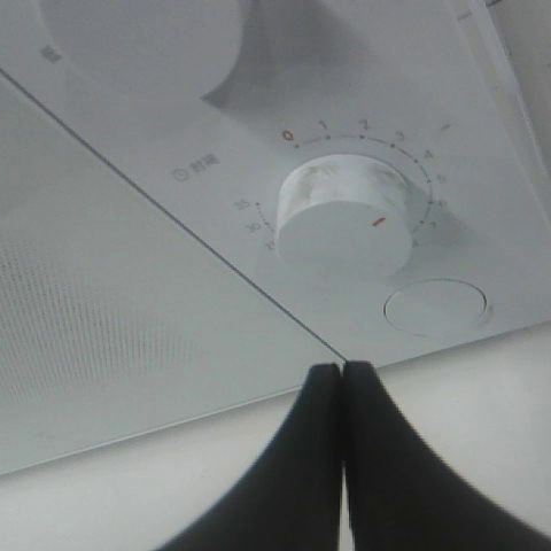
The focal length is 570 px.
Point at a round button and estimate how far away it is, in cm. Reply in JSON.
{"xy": [435, 307], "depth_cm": 19.9}
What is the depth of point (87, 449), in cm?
30.0
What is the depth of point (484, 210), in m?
0.163
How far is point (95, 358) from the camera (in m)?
0.229
